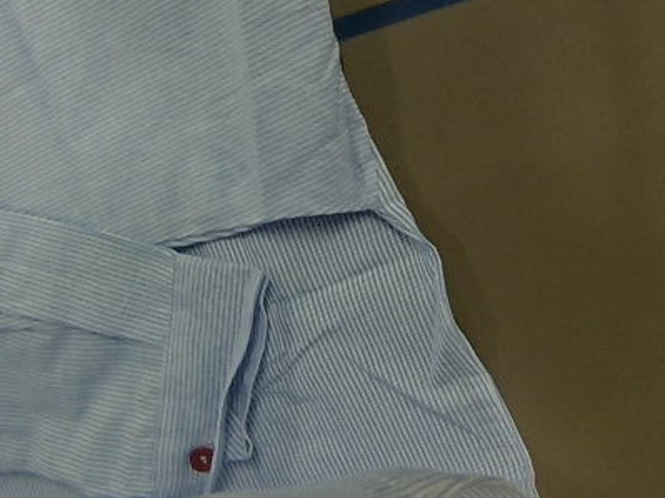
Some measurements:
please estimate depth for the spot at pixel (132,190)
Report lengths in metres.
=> approx. 0.363 m
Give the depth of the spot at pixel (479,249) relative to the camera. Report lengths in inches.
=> approx. 13.2 in
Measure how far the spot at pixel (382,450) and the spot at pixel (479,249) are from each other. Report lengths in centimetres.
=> approx. 10.5 cm
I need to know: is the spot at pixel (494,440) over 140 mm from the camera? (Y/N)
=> Y
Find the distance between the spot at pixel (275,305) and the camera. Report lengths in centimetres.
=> approx. 36.1 cm
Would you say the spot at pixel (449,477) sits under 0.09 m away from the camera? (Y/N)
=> N
